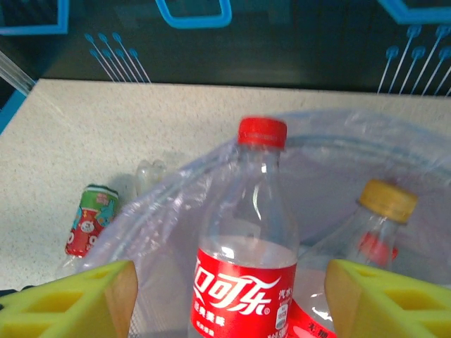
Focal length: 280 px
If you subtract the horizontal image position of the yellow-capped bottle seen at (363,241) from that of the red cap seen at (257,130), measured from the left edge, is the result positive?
no
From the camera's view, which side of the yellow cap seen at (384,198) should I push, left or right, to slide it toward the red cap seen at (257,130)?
right
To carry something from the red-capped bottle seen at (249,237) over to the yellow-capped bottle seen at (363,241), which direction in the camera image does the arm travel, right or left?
right
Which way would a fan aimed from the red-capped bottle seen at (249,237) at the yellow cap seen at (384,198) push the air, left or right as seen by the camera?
right
